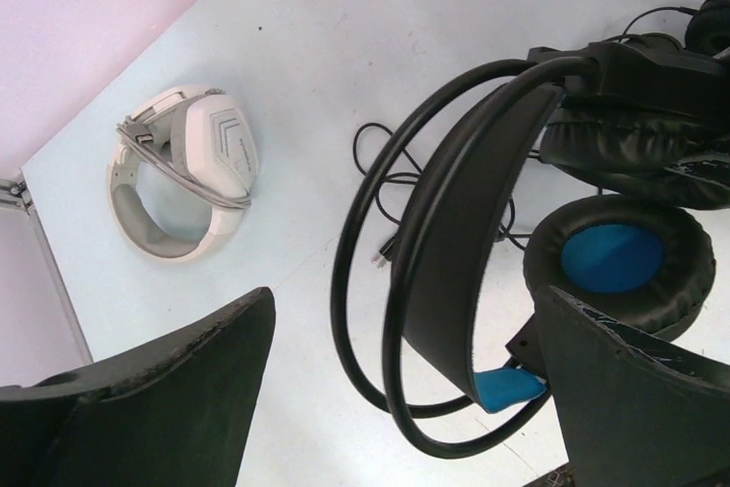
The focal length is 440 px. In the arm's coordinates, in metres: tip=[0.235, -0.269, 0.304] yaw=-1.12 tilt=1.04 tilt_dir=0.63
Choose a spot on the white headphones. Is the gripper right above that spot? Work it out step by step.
White headphones: at (187, 132)
Spot straight below the gripper: (405, 296)
Offset right in the picture ≈ -0.291 m
Offset up in the picture ≈ 0.168 m
Picture right, in the arm's axes = (cos(yaw), sin(yaw)) = (cos(-1.12), sin(-1.12)) = (0.436, -0.900)
Picture up, in the arm's axes = (-sin(yaw), cos(yaw)) = (0.900, 0.436)
Move = offset right × picture right + offset up × picture up = -0.291 × (0.436, -0.900) + 0.168 × (0.900, 0.436) = (0.024, 0.335) m
Target = tip + move = (0.235, -0.269) + (0.024, 0.335) = (0.259, 0.066) m
Length of the move = √(0.024² + 0.335²) = 0.336 m
Lined up (within 0.02 m)? 0.336 ≥ 0.02, so no
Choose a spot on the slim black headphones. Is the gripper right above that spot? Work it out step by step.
Slim black headphones: at (635, 98)
Spot straight below the gripper: (405, 296)
Offset right in the picture ≈ 0.083 m
Offset up in the picture ≈ 0.075 m
Picture right, in the arm's axes = (cos(yaw), sin(yaw)) = (cos(-1.12), sin(-1.12)) = (0.436, -0.900)
Picture up, in the arm's axes = (-sin(yaw), cos(yaw)) = (0.900, 0.436)
Move = offset right × picture right + offset up × picture up = 0.083 × (0.436, -0.900) + 0.075 × (0.900, 0.436) = (0.104, -0.042) m
Target = tip + move = (0.235, -0.269) + (0.104, -0.042) = (0.339, -0.311) m
Length of the move = √(0.104² + (-0.042)²) = 0.112 m
Lined up (within 0.02 m)? 0.112 ≥ 0.02, so no
